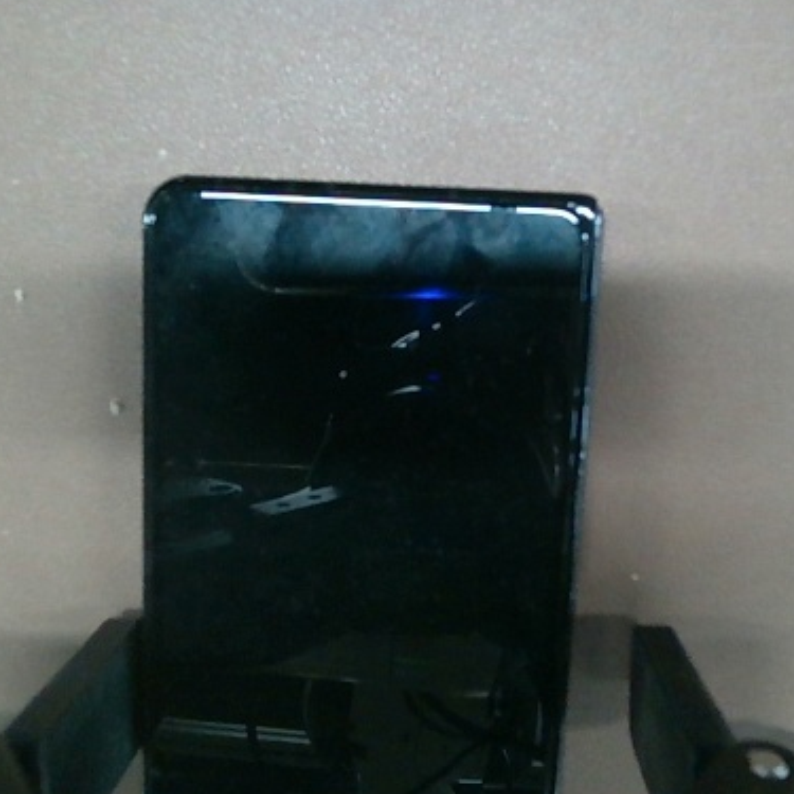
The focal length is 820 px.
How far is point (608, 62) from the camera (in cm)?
13.1
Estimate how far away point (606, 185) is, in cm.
13.4
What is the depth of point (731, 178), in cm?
13.4
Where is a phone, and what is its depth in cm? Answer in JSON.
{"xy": [369, 352], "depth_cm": 12.6}
